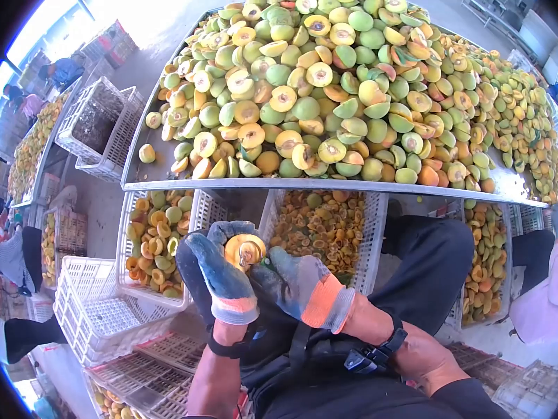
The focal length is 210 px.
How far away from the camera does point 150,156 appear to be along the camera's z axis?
0.55 m

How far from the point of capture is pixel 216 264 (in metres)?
0.22

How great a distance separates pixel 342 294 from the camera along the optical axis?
0.25 metres

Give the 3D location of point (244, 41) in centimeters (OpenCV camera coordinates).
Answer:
(-9.3, -42.4, 41.2)

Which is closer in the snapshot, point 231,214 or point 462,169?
point 462,169

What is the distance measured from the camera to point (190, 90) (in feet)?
1.86

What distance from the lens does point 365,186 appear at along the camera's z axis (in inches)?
17.57

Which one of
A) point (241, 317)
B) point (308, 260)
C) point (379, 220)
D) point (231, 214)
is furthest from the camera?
point (231, 214)

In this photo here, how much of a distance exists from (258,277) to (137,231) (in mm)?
642

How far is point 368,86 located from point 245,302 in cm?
47.3

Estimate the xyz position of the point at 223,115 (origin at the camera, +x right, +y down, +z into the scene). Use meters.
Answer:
(-0.133, -0.221, 0.463)

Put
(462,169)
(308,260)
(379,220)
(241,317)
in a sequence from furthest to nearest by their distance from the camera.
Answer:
(379,220) > (462,169) > (308,260) > (241,317)

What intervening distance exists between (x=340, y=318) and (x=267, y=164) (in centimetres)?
38.1

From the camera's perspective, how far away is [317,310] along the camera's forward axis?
235 millimetres

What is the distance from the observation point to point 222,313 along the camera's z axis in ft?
0.79

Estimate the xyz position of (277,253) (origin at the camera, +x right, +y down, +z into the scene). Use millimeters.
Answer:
(-3, 56, 274)

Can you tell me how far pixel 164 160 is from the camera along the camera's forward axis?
1.917 feet

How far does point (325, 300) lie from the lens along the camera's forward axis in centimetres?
23.9

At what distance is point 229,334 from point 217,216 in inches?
25.19

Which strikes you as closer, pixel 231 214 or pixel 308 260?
pixel 308 260

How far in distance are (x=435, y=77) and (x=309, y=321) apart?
0.68 m

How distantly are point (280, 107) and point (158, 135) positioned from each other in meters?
0.44

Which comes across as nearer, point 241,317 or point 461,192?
point 241,317
